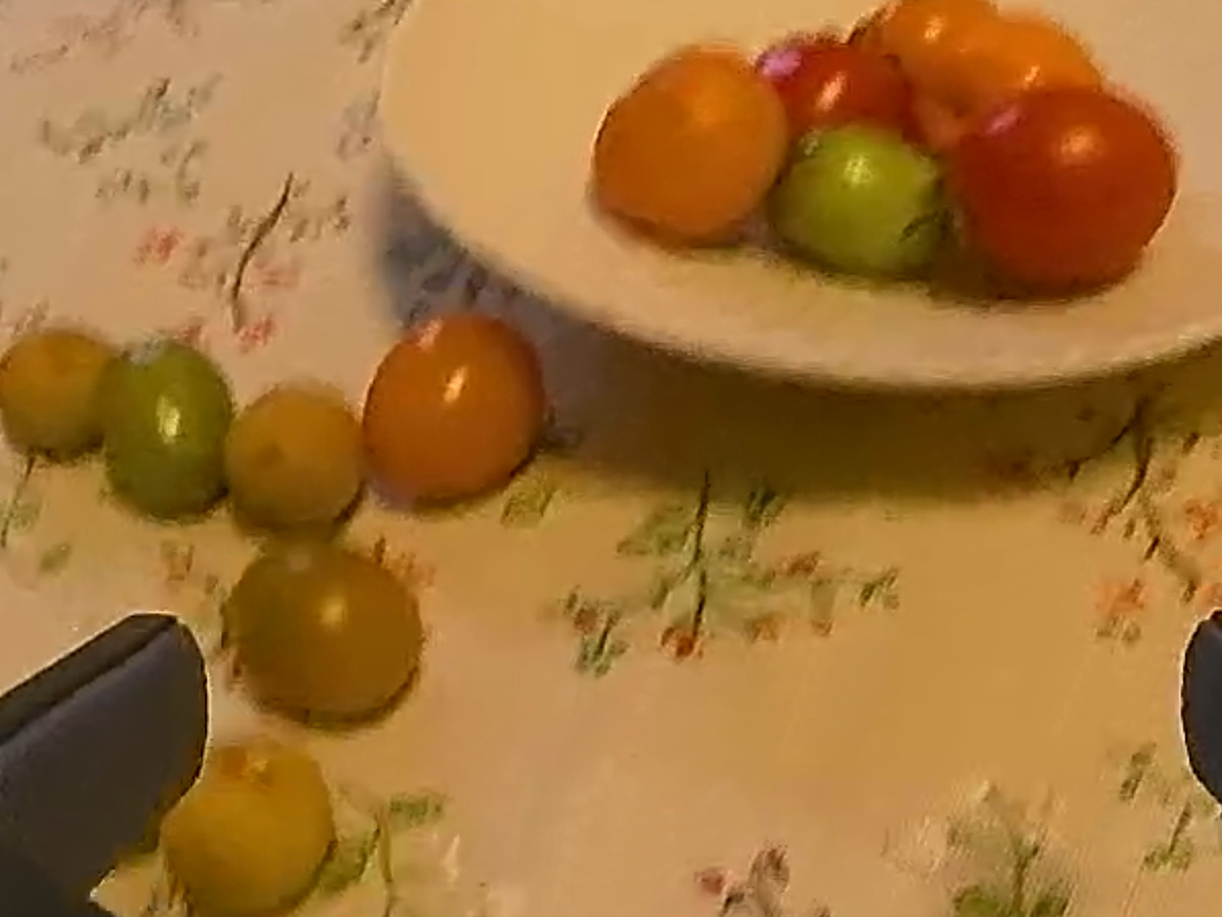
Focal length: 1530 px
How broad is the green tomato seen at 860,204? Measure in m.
0.031 m
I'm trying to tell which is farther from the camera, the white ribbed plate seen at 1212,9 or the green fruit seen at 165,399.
the white ribbed plate
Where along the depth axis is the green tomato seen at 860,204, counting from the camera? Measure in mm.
275 mm
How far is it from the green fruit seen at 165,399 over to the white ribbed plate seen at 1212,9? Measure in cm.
23.9 cm
